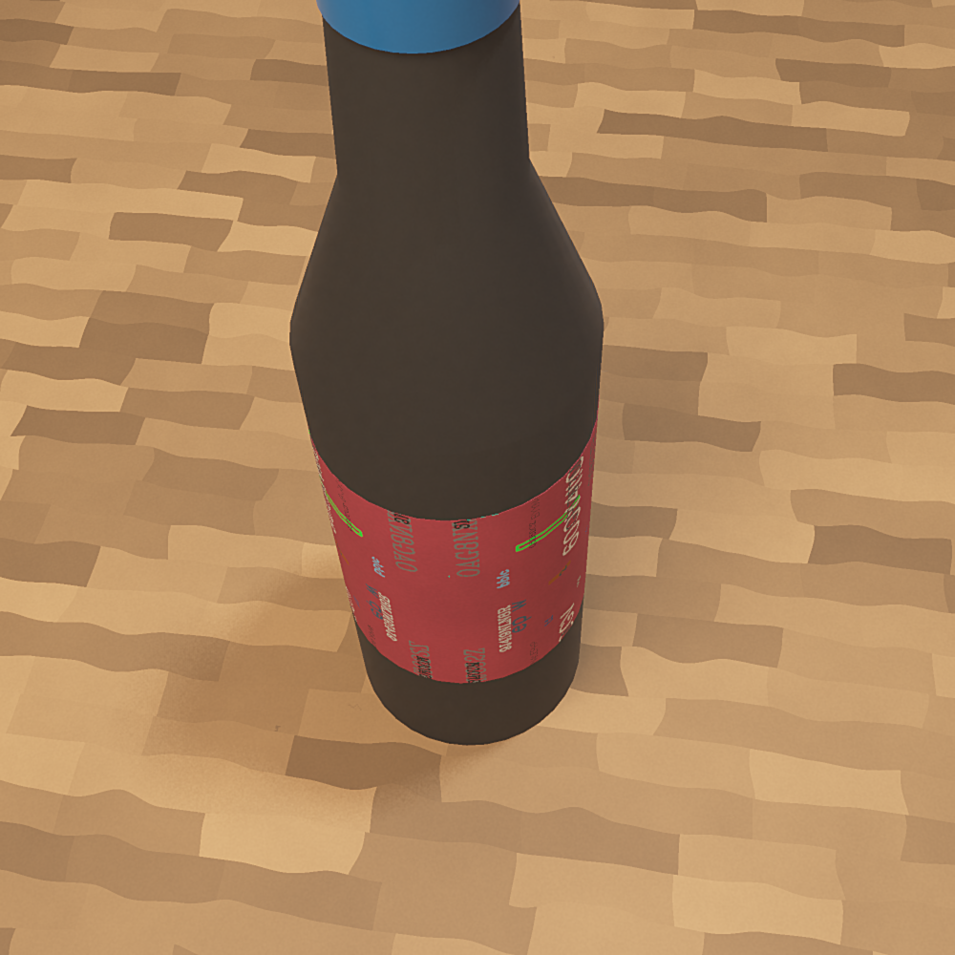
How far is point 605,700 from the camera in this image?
0.361 meters

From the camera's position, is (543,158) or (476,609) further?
(543,158)

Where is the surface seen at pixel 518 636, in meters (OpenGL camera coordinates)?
(0.009, -0.036, -0.307)

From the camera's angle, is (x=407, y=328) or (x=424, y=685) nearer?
(x=407, y=328)

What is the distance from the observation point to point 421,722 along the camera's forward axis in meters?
0.349

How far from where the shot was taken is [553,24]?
512mm

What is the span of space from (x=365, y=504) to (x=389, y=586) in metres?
0.032

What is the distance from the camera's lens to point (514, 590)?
28.8 centimetres

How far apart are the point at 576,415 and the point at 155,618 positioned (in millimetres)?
176

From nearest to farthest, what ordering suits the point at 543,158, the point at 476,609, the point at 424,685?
the point at 476,609, the point at 424,685, the point at 543,158

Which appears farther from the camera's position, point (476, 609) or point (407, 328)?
point (476, 609)

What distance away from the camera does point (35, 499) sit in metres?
0.402

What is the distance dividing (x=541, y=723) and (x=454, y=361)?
0.157 m

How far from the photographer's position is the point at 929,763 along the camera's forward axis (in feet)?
1.143

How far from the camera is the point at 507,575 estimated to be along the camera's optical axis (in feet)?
0.921

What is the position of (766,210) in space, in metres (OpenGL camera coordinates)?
(0.098, 0.091, -0.456)

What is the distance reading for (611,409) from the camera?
0.413 metres

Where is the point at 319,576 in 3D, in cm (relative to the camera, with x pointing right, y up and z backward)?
(-4.5, -2.8, -38.4)

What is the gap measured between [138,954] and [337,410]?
0.165 meters

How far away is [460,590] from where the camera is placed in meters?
0.282

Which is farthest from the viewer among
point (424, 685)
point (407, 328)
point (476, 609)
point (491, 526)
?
point (424, 685)

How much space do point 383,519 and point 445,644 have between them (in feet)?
0.168

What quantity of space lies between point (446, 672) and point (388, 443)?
0.094 metres
